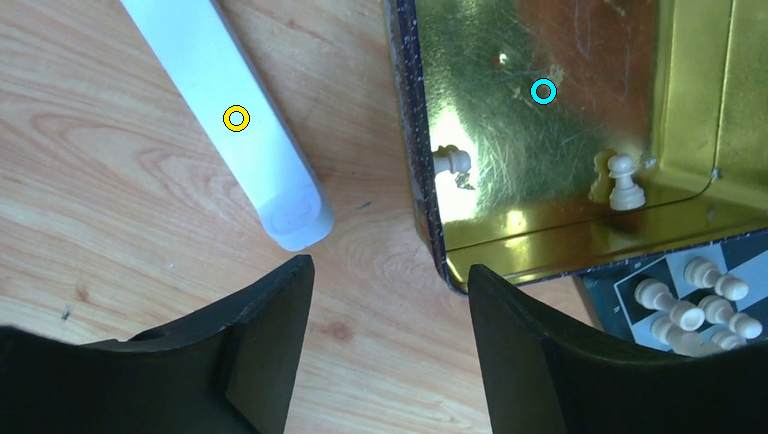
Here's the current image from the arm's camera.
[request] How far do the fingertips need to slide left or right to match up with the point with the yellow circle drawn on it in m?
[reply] 0.064 to the left
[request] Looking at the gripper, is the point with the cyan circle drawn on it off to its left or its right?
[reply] right
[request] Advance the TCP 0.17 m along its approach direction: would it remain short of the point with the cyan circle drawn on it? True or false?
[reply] False.
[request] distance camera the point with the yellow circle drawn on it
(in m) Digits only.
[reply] 0.160
